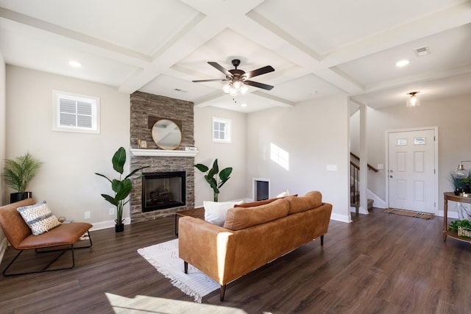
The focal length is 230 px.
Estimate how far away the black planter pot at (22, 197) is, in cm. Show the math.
Opposite edges: (9, 198), (31, 195)
True span ≈ 32.7 cm
Span in the image = √((31 - 9)² + (198 - 195)²) = 22 px
Depth = focal length · true span / span in the image = 230 · 32.7 / 22 = 341.9 cm
